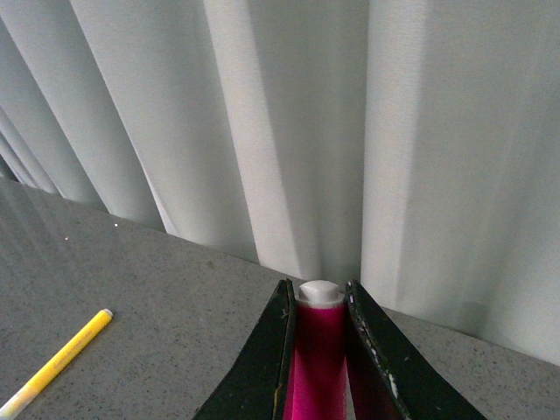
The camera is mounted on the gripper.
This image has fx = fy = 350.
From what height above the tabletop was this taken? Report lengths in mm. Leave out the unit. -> 315
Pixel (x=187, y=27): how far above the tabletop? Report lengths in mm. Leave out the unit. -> 282
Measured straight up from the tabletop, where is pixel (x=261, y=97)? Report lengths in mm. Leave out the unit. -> 230
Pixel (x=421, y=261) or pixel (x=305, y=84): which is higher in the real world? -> pixel (x=305, y=84)
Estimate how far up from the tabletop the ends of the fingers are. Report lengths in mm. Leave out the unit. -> 238
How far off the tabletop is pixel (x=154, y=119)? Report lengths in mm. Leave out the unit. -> 196
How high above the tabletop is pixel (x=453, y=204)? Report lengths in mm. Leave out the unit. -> 133
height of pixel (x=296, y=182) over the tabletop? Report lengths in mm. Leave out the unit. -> 136
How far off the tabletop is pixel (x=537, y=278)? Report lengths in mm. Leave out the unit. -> 75
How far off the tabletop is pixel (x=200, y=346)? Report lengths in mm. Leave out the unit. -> 0
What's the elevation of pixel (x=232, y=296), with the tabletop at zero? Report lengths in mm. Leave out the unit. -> 0
